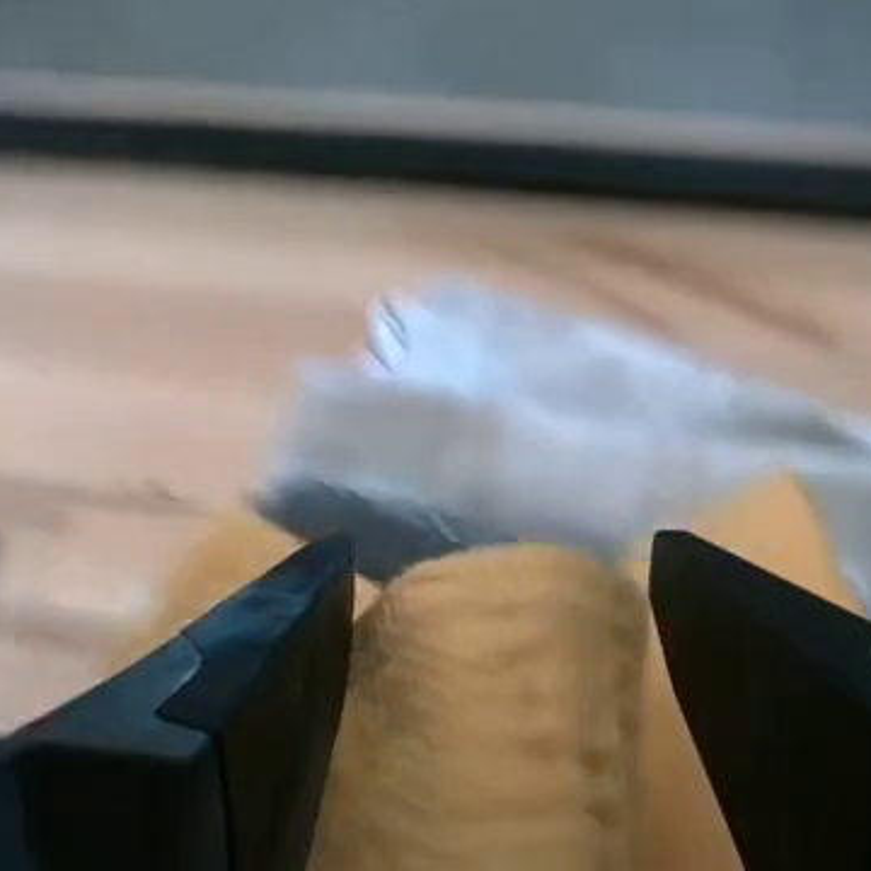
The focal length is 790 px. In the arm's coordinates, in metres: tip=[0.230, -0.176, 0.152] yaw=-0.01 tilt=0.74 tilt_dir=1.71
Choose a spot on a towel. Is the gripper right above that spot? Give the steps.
Towel: at (499, 690)
Where the gripper would land: (523, 606)
Offset right in the image ≈ -0.004 m
Offset up in the image ≈ -0.014 m
Image right, in the arm's axes = (cos(yaw), sin(yaw)) = (cos(-0.01), sin(-0.01)) = (1.000, -0.010)
Image up, in the arm's axes = (-sin(yaw), cos(yaw)) = (0.010, 1.000)
Move = offset right × image right + offset up × image up = -0.004 × (1.000, -0.010) + (-0.014) × (0.010, 1.000) = (-0.004, -0.014) m
Goal = tip + move = (0.230, -0.176) + (-0.004, -0.014) = (0.226, -0.190) m
Distance to move = √((-0.004)² + (-0.014)²) = 0.015 m
Lined up (within 0.02 m)? 0.015 < 0.02, so yes
